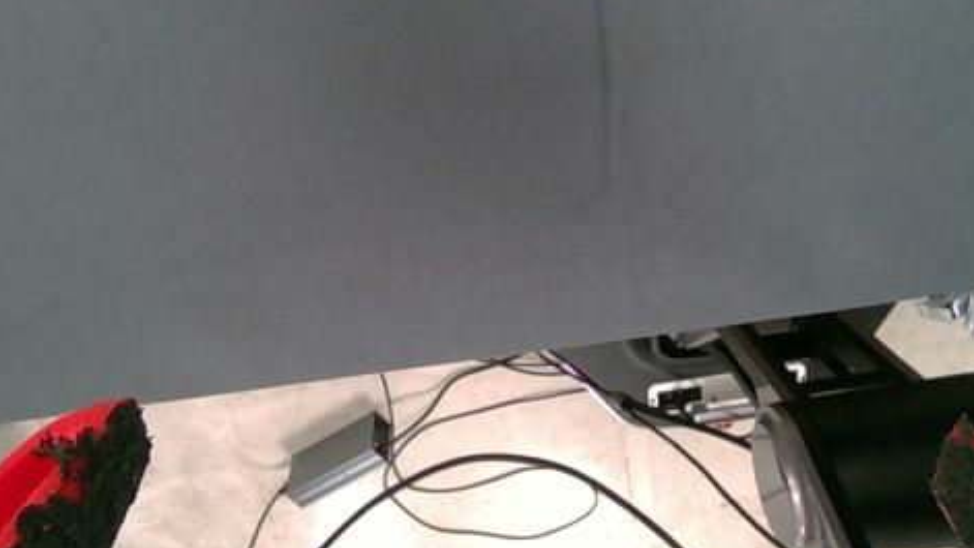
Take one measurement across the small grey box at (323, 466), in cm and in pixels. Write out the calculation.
Physical size ≈ 22.1 cm
Edge pixels: (288, 486), (389, 430)
Apparent size = √((389 − 288)² + (486 − 430)²) = 115 px
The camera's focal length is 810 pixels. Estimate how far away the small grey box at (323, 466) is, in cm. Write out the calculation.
Depth = focal length × physical size ÷ apparent size = 810 × 22.1 ÷ 115 = 155.7 cm
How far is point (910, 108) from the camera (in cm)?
27.5
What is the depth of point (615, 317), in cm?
31.6
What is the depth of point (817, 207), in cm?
29.4
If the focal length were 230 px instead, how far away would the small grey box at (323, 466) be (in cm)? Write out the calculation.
Depth = focal length × physical size ÷ apparent size = 230 × 22.1 ÷ 115 = 44.2 cm
